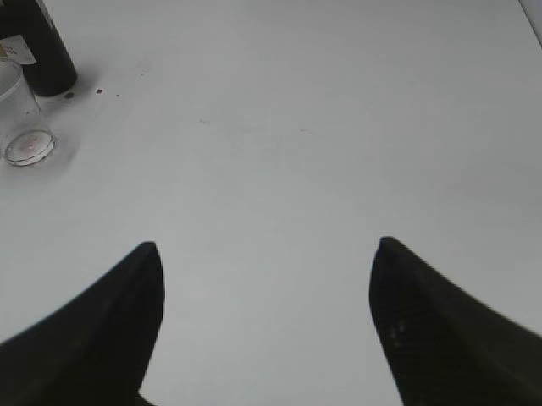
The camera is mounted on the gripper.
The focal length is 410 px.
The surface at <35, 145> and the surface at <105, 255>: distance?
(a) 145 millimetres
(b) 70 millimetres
(a) 145 millimetres
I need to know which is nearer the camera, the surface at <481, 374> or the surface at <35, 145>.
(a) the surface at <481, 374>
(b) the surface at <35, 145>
(a) the surface at <481, 374>
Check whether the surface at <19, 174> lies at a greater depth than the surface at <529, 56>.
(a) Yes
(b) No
(b) No
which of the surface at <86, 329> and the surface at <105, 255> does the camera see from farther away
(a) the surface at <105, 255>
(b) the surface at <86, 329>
(a) the surface at <105, 255>
